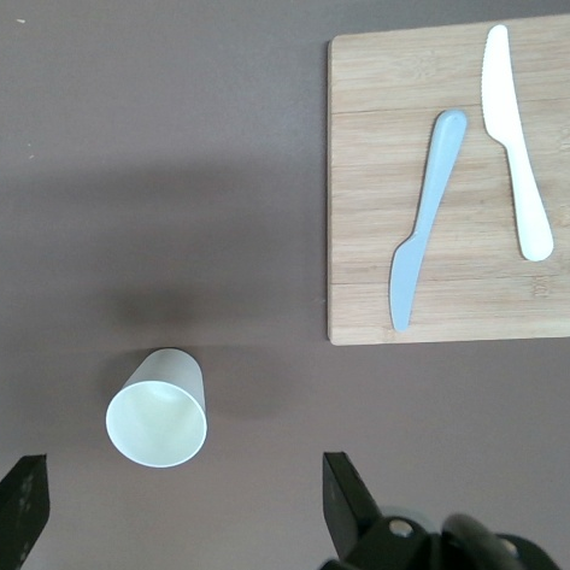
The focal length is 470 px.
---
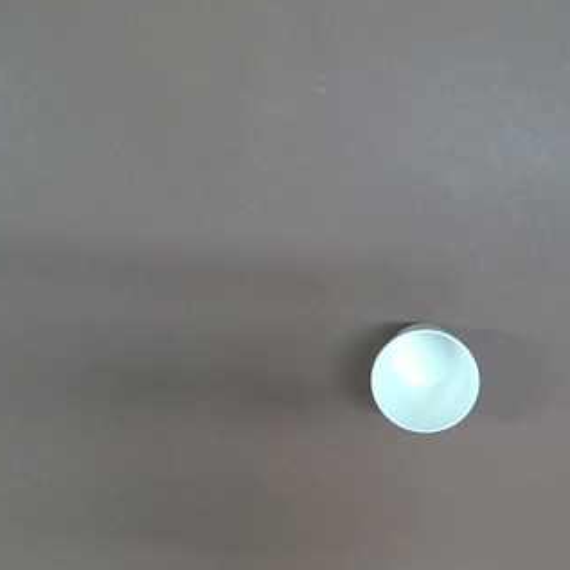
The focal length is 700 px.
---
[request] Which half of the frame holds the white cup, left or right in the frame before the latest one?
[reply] left
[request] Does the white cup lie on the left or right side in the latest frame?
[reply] right
